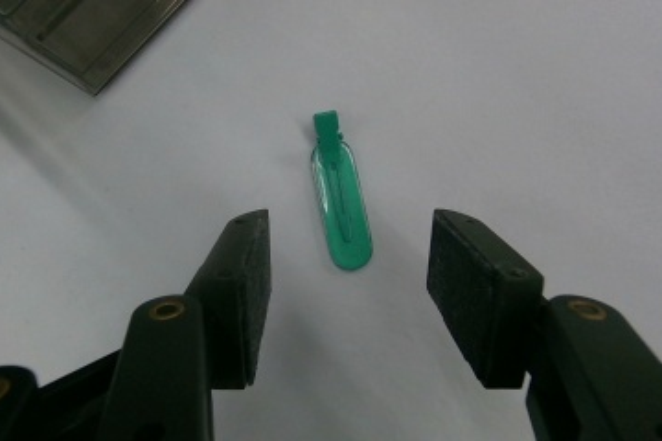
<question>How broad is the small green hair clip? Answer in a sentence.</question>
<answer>The width of the small green hair clip is 1.5 centimetres.</answer>
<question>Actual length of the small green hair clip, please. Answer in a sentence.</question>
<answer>The estimate for the length of the small green hair clip is 5.3 centimetres.</answer>
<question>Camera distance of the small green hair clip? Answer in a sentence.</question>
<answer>In this image, the depth of the small green hair clip is roughly 13.7 centimetres.</answer>
